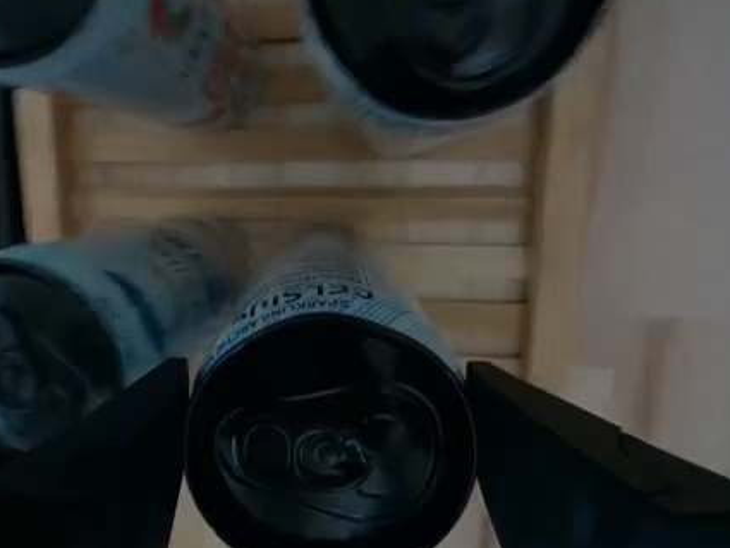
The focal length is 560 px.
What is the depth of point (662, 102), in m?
0.239
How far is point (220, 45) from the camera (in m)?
0.184
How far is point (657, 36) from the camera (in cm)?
23.5
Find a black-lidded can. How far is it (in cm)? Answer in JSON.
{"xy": [435, 52], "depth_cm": 10.3}
